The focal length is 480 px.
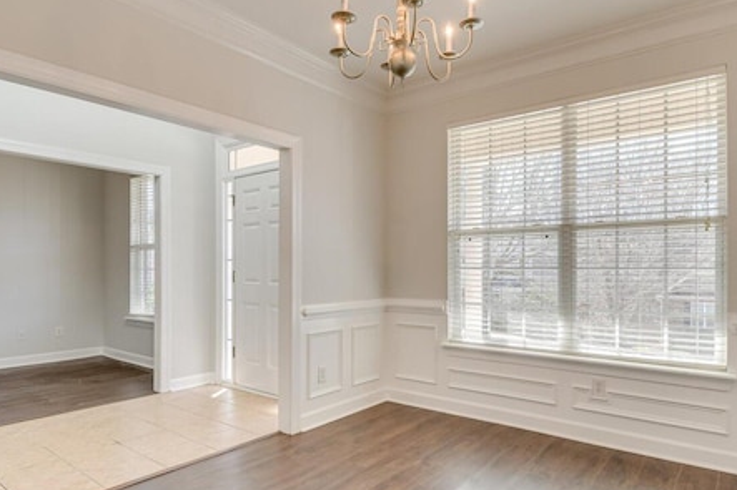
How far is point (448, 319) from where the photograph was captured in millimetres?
4156

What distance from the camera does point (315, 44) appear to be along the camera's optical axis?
11.8ft

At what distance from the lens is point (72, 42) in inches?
99.8

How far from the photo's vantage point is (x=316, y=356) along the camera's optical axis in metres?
3.87

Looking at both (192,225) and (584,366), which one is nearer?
(584,366)

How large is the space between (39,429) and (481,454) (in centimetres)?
341

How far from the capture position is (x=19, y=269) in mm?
6334

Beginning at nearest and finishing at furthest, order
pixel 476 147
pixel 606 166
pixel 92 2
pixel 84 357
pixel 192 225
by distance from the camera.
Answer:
pixel 92 2 < pixel 606 166 < pixel 476 147 < pixel 192 225 < pixel 84 357

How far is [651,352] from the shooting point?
3.18m

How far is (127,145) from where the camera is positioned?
15.9 feet

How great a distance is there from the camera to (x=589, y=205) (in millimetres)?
3452

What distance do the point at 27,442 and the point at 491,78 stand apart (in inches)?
176

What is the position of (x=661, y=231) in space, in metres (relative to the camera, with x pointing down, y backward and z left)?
(-0.09, -3.16, -1.94)

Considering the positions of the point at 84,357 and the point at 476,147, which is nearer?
the point at 476,147

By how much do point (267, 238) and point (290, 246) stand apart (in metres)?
1.19

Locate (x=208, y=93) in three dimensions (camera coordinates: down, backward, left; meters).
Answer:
(-0.97, -3.16, 1.02)

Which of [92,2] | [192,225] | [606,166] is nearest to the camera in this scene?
[92,2]

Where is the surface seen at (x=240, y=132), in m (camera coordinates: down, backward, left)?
(-0.77, -3.36, 0.88)

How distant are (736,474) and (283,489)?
8.85 feet

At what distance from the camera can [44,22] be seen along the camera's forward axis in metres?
2.43

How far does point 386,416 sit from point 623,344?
193cm

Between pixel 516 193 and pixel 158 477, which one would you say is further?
pixel 516 193

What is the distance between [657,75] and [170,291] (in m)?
4.68
